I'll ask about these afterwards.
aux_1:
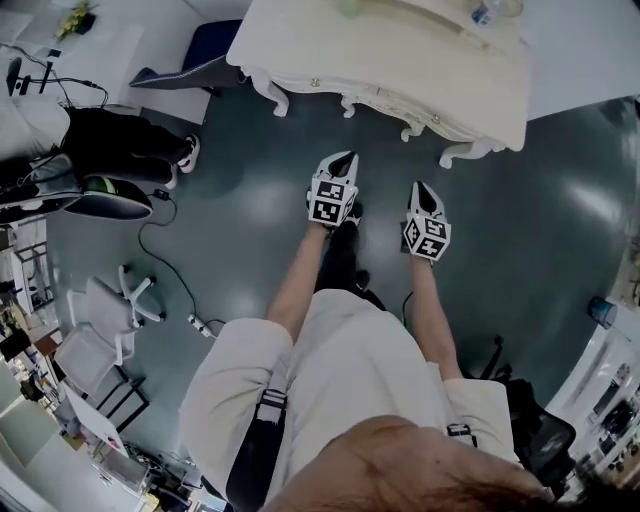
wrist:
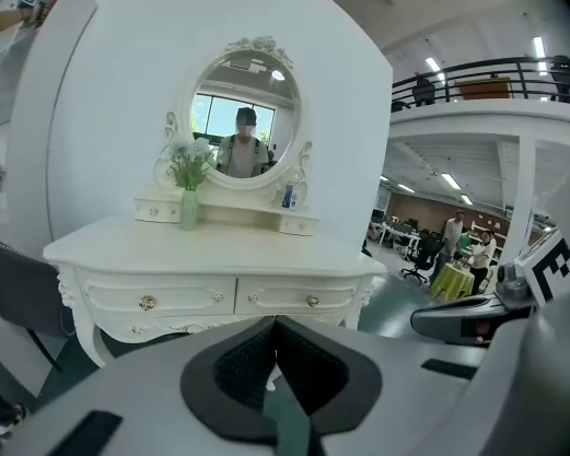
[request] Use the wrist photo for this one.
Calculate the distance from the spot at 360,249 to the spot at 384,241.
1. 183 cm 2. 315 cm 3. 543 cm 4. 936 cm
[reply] 3
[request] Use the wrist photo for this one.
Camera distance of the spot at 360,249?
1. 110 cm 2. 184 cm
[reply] 1
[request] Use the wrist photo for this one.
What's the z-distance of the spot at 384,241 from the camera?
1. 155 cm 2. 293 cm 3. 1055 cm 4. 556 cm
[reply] 4
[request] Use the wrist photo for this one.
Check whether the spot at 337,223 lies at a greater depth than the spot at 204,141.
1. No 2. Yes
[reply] 2
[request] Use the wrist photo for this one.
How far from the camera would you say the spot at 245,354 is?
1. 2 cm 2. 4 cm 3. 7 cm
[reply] 3
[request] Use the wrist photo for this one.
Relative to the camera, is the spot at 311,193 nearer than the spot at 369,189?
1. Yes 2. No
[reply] 1
